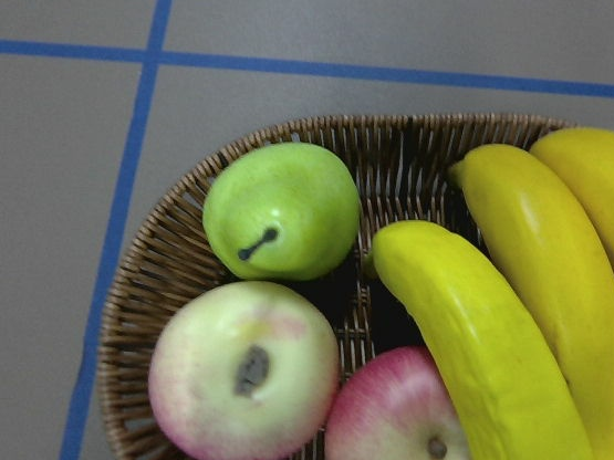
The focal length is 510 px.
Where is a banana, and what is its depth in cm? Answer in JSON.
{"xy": [500, 372], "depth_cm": 17.4}
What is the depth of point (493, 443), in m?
0.173
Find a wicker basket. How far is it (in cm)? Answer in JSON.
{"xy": [396, 156], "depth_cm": 28.9}
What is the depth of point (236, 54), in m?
0.330
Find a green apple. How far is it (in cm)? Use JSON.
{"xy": [281, 208], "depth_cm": 20.5}
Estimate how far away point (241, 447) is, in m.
0.196
